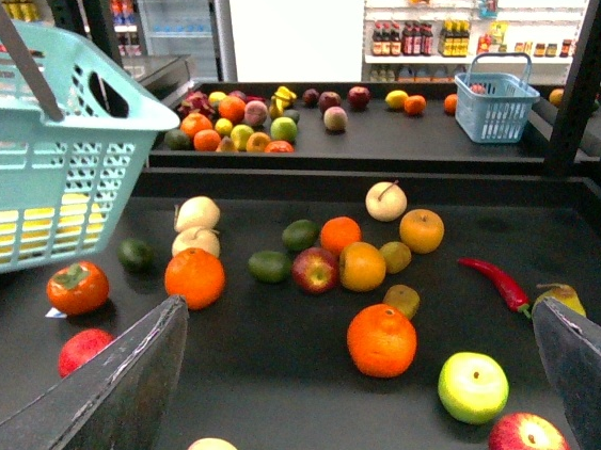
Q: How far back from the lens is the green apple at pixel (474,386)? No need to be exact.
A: 51cm from the camera.
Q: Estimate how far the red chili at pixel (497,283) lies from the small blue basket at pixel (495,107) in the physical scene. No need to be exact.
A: About 83cm apart.
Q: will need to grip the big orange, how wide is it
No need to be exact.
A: roughly 9cm
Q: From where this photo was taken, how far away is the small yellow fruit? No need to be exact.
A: 79cm from the camera.
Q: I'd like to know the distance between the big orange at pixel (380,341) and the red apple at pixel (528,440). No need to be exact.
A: I'd say 19cm.
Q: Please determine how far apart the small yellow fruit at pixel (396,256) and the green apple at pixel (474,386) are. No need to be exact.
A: Around 31cm, point to point.
